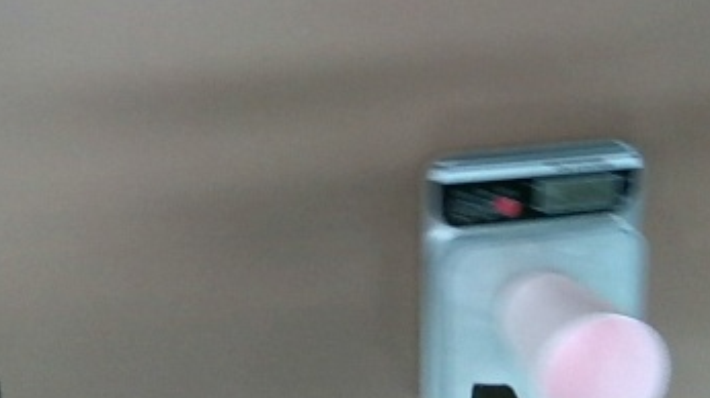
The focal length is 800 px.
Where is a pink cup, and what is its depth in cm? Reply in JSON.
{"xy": [596, 364], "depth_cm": 44.0}
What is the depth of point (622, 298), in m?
0.535
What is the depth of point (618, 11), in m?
0.521
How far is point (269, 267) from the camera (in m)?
0.526
